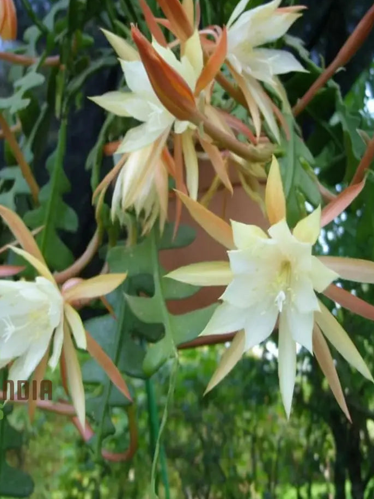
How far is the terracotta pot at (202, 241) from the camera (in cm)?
56.4
